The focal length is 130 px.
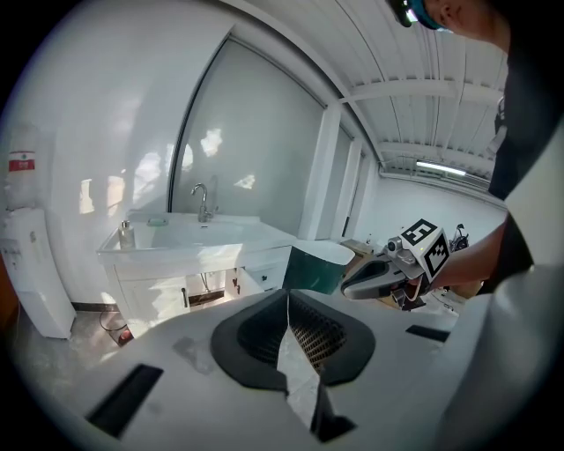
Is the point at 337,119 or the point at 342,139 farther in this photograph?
the point at 342,139

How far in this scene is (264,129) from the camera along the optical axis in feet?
3.616

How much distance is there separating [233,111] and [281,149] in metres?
0.601

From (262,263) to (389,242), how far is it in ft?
2.108

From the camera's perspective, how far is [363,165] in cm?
271.8

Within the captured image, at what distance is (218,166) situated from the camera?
3.124 ft

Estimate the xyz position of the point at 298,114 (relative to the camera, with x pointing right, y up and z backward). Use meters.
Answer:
(0.164, 1.301, -1.291)

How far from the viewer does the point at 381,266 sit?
0.210m

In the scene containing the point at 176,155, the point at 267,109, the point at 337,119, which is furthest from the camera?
the point at 337,119

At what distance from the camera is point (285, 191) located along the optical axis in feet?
4.882

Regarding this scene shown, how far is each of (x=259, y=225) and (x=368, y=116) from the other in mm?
2654

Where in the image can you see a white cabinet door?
[155,303]

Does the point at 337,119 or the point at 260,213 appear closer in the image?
the point at 260,213

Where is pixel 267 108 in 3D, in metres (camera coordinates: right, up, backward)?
(-0.163, 1.141, -1.044)

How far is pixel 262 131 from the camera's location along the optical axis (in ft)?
3.594

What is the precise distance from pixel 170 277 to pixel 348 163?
2869 mm

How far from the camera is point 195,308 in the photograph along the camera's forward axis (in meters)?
0.753

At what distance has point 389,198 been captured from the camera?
130.92 inches
